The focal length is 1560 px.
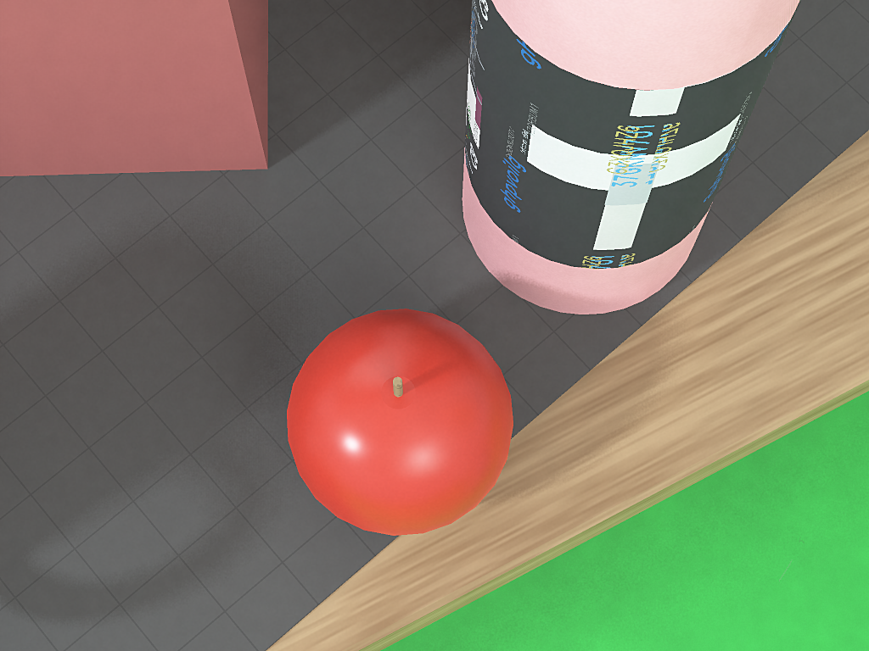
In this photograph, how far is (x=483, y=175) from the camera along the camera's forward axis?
0.433 meters

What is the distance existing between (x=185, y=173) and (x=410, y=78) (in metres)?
0.080

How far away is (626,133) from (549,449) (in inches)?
5.40

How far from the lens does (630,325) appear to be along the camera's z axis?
0.483 meters

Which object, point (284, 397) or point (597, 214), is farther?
point (284, 397)

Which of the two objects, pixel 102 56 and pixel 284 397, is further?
pixel 284 397

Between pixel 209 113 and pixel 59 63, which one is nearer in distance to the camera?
pixel 59 63

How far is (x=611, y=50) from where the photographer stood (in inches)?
12.92

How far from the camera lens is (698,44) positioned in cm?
32.4

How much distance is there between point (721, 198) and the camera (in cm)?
49.7

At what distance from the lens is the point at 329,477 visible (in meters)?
0.421

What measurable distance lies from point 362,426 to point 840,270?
0.172 meters

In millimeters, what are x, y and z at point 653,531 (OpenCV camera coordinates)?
(151, 142, 1078)

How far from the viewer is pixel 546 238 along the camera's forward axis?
433 millimetres

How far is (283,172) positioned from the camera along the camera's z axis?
499 mm

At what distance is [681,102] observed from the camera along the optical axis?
35.0 cm

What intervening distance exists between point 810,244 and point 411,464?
162 mm

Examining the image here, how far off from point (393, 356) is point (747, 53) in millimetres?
131

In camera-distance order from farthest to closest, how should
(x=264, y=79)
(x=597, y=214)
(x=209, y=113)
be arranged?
1. (x=264, y=79)
2. (x=209, y=113)
3. (x=597, y=214)

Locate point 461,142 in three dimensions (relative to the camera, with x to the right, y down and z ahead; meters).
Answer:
(0.009, -0.059, 0.503)

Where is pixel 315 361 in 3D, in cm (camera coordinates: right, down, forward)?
(-3.3, 1.0, 42.9)

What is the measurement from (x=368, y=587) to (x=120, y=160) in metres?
0.155

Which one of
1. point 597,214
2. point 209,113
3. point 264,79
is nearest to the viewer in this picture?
point 597,214
